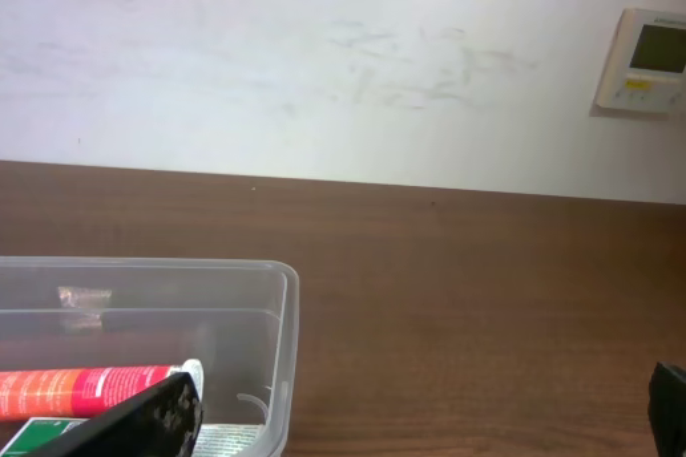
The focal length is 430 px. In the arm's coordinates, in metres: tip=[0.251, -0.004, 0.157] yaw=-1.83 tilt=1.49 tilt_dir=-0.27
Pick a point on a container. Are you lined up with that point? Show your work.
Container: at (80, 312)
Where the gripper would land if lowered straight down: below the image
Error right in the image ≈ -0.190 m
Error up in the image ≈ 0.141 m
Image right, in the arm's axes = (cos(yaw), sin(yaw)) = (cos(-1.83), sin(-1.83)) = (-0.256, -0.967)
Image up, in the arm's axes = (-sin(yaw), cos(yaw)) = (0.967, -0.256)
Move = error right · image right + error up · image up = -0.190 · (-0.256, -0.967) + 0.141 · (0.967, -0.256) = (0.185, 0.148) m
New position = tip + move = (0.251, -0.004) + (0.185, 0.148) = (0.436, 0.144) m
Length of the move = √(0.185² + 0.148²) = 0.237 m
Lined up (within 0.02 m)? 0.237 ≥ 0.02, so no
